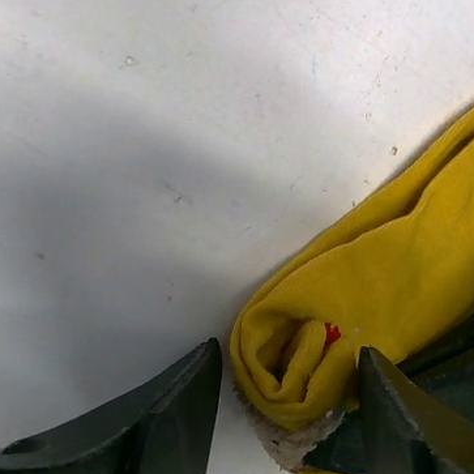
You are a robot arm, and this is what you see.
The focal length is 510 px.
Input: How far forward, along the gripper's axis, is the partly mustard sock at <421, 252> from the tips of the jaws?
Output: About 4.0 centimeters, forward only.
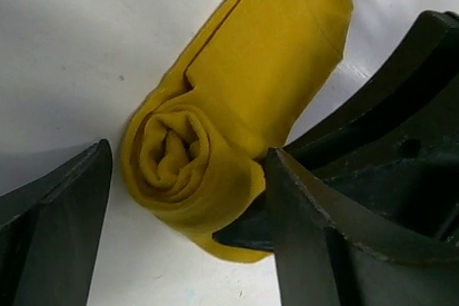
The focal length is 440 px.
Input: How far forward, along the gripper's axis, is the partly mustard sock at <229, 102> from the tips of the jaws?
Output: About 3.4 centimeters, forward only.
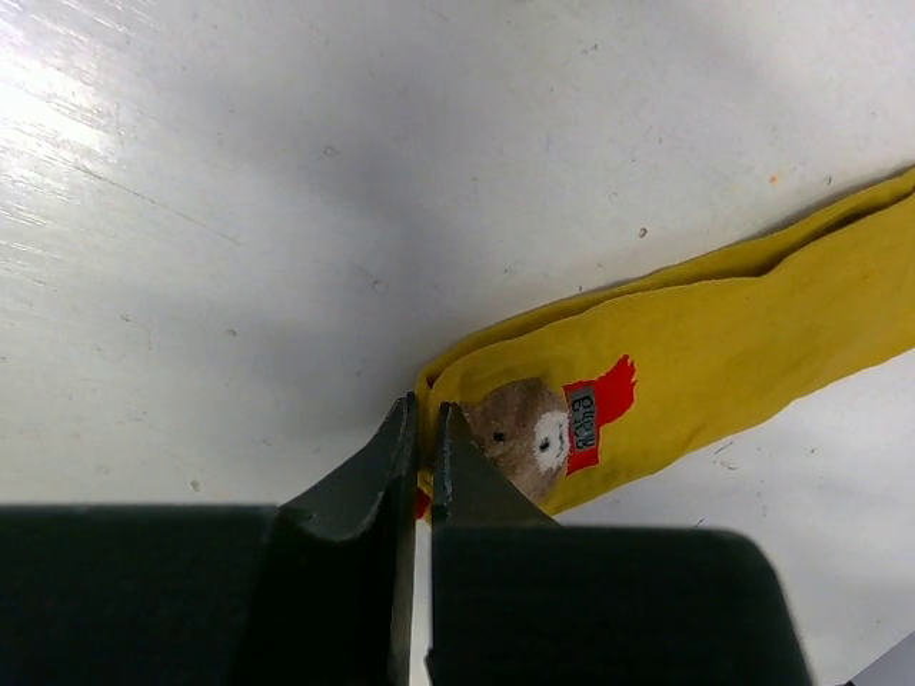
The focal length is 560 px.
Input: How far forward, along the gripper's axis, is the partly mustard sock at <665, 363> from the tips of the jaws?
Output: About 2.9 centimeters, forward only.
